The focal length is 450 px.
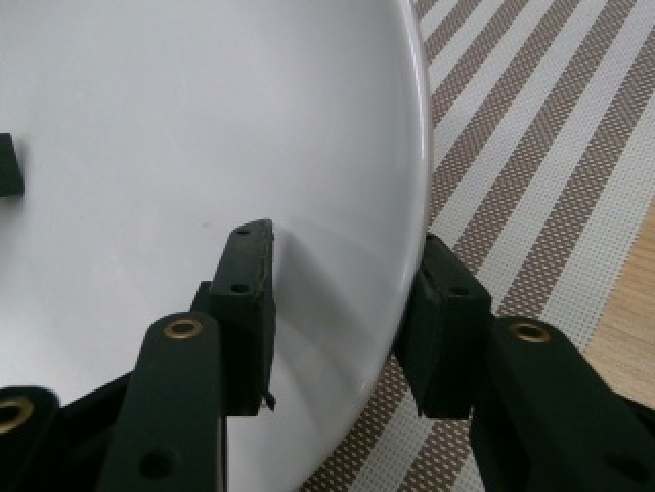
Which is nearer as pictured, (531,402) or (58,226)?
(531,402)

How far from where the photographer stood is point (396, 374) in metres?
0.142

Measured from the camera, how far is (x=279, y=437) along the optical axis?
8.9 cm

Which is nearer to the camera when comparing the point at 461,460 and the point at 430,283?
the point at 430,283

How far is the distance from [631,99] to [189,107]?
6.85 inches

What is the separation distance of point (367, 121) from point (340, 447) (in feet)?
0.316

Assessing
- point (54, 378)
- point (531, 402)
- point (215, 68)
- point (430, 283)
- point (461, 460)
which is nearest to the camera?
point (531, 402)

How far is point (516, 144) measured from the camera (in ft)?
0.604

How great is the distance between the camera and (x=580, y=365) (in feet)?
0.211

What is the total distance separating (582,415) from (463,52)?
206mm

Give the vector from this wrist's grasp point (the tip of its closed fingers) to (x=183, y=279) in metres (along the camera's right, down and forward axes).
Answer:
(-0.039, 0.003, 0.004)

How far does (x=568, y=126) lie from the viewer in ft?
0.605

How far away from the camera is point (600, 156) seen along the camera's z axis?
0.173 metres

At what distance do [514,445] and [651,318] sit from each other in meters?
0.100

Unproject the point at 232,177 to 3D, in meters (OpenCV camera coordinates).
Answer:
(-0.023, -0.016, 0.105)

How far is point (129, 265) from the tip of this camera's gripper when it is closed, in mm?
63

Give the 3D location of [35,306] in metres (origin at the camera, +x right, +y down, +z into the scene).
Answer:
(-0.108, 0.022, 0.156)

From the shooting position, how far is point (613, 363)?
133 millimetres

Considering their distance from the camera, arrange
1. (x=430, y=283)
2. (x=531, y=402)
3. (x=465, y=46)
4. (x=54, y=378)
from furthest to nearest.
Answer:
(x=465, y=46) → (x=54, y=378) → (x=430, y=283) → (x=531, y=402)

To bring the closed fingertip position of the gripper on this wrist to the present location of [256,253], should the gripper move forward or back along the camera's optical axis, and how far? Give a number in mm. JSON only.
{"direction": "back", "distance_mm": 29}

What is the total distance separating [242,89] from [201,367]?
0.066 m

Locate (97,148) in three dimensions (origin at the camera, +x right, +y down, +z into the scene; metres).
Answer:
(-0.077, -0.033, 0.144)

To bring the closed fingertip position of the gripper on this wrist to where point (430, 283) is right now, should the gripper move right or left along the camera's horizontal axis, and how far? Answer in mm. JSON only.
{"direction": "right", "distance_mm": 17}

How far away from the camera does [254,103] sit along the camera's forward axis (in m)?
0.099

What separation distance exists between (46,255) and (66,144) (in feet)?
0.136

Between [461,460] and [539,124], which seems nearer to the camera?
[461,460]

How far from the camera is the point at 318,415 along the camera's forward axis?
87mm
